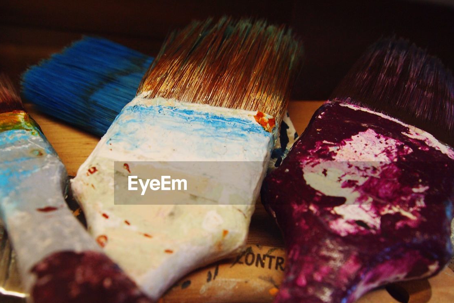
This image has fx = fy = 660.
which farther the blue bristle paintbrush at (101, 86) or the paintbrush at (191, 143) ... the blue bristle paintbrush
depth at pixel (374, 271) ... 227 mm
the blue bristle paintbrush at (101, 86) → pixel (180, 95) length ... 63 mm
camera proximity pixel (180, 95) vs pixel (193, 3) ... pixel (180, 95)
